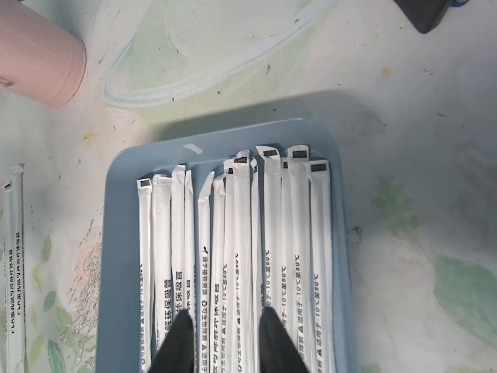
Compute the depth of the pink cup seen at x=10, y=50 in camera coordinates. Report lengths in centimeters. Number only.
27

To get my fingers lined up with the pink cup seen at x=10, y=50, which way and how far do I move sideways? Report lengths in centimeters.
21 left

